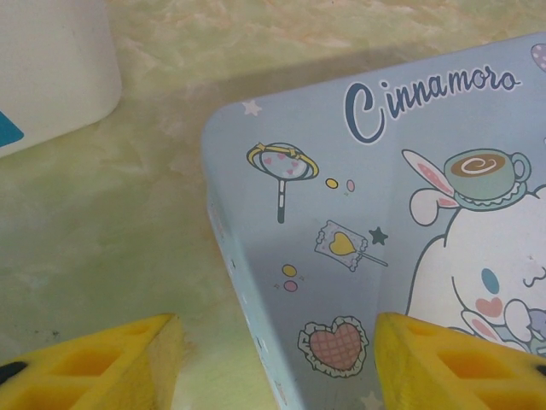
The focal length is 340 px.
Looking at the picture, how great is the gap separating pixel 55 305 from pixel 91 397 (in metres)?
0.11

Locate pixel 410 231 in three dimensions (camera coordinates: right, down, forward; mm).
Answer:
(43, 8, 105)

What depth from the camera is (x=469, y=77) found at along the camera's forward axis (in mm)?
130

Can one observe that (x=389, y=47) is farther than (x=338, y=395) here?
Yes

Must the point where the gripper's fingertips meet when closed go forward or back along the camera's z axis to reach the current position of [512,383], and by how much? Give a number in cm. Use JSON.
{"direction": "back", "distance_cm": 3.7}

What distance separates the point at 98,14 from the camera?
119mm

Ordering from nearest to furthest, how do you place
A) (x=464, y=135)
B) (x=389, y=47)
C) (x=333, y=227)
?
(x=333, y=227) → (x=464, y=135) → (x=389, y=47)

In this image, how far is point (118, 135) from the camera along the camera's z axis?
0.17m

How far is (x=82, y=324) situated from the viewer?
145mm

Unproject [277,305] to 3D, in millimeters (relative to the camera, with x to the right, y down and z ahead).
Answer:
(1, 27, 90)

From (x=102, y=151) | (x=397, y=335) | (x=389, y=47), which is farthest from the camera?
(x=389, y=47)

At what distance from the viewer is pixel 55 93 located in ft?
0.44

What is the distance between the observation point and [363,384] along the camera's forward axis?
0.290 feet

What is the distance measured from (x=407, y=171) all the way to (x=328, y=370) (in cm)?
6.6

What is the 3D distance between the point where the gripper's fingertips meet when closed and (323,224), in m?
0.03

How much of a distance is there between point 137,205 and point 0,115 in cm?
6.4

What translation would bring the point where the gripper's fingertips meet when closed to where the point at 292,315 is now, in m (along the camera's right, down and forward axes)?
(0.004, 0.000, -0.005)

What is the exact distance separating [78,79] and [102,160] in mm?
45

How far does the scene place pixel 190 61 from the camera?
198mm

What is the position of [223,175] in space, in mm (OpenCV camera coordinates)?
(-14, -9, 98)

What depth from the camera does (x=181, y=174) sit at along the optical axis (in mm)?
175

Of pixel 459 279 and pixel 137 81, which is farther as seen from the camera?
pixel 137 81

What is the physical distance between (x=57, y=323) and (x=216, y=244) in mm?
76

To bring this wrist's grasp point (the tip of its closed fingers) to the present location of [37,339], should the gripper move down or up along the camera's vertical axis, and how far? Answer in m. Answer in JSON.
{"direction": "down", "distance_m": 0.027}

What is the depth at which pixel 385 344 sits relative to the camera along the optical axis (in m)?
0.09

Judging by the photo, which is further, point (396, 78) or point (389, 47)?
point (389, 47)

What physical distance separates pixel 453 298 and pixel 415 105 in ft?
0.22
